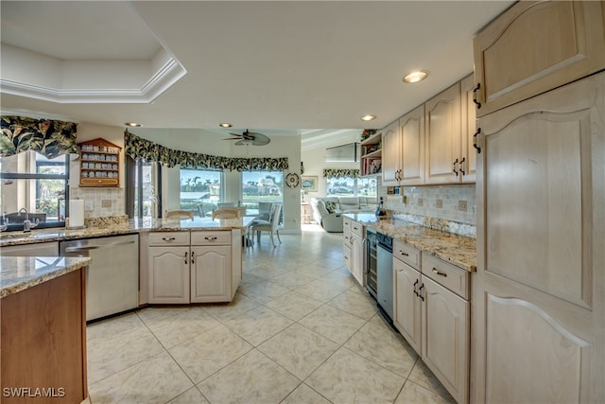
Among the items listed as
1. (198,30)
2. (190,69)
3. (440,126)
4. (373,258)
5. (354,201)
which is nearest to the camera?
(198,30)

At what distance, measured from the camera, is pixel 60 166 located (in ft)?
8.18

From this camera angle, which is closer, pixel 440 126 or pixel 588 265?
pixel 588 265

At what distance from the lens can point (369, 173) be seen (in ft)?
11.5

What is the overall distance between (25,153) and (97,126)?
69 cm

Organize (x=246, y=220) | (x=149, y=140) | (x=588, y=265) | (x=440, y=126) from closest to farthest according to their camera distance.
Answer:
(x=588, y=265)
(x=440, y=126)
(x=246, y=220)
(x=149, y=140)

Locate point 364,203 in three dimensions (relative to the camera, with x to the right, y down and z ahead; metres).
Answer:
(2.33, 0.07, 8.23)

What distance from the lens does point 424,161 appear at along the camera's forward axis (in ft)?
6.61

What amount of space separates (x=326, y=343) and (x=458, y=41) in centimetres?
228

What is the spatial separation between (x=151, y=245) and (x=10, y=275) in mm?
1421

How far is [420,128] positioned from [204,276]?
8.85ft

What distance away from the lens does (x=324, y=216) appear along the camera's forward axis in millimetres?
7141

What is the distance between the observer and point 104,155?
2.66 meters

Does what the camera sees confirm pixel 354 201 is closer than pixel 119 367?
No

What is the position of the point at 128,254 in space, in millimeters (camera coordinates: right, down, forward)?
(-1835, 557, 2299)

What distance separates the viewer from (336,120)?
2.62 m

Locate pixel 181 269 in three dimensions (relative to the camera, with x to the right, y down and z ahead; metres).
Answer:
(-1.32, 0.73, 2.38)

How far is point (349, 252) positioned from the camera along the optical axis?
321 centimetres

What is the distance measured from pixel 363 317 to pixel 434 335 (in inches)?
36.0

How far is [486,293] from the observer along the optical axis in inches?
41.9

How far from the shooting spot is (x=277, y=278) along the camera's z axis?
3281 millimetres

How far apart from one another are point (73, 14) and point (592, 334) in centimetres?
306

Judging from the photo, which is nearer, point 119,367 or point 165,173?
point 119,367
